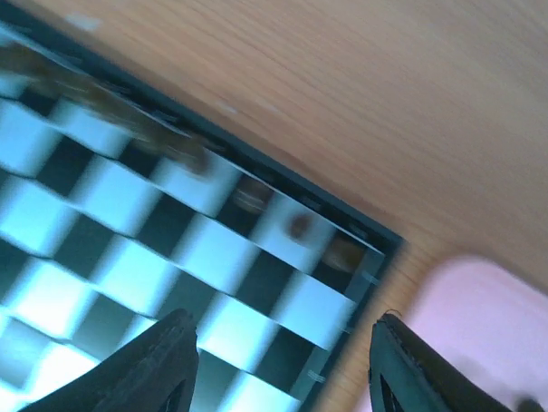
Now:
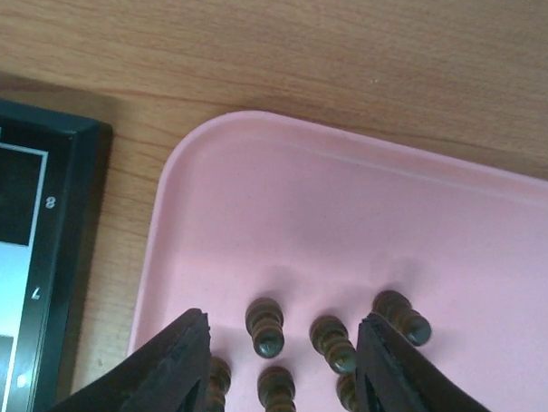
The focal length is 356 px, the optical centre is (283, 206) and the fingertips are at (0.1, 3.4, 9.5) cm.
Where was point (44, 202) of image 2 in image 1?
[372, 280]
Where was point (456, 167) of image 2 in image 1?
out of view
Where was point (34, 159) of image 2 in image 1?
[378, 256]
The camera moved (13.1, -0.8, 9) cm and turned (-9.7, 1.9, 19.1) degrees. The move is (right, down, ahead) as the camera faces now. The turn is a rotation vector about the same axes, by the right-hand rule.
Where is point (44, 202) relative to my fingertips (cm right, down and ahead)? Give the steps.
Same point in image 1: (372, 280)
Lens distortion: small
Without the rotation = (372, 280) rotated by (9.7, -1.9, -19.1) degrees = (368, 189)
Parallax in x = 368 - 44 = 324 px
Pixels from centre = 368 - 283 = 85 px
Depth = (focal length * move right - pixels from centre * move ahead) / parallax = (356 * 13.1 - 85 * 9) / 324 = (4663.6 - 765) / 324 = 3898.6 / 324 = 12.0 cm
Right of the camera = (x - centre x) * depth / focal length = (44 - 283) * 12.0 / 356 = -8.1 cm
Down from the camera = (y - centre y) * depth / focal length = (202 - 206) * 12.0 / 356 = -0.1 cm
Offset = (right, down, depth) - fingertips = (-8.1, -0.1, 12.0) - (0.1, 3.4, 9.5) = (-8.2, -3.5, 2.5) cm
Between the fingers? no
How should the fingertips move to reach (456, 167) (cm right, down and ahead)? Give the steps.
Same point in image 1: out of view, so can't triangulate
Depth ~ 14.0 cm
Right of the camera = (x - centre x) * depth / focal length = (456 - 283) * 14.0 / 356 = 6.8 cm
Down from the camera = (y - centre y) * depth / focal length = (167 - 206) * 14.0 / 356 = -1.5 cm
Offset = (right, down, depth) - fingertips = (6.8, -1.5, 14.0) - (0.1, 3.4, 9.5) = (6.7, -4.9, 4.5) cm
Between the fingers? no
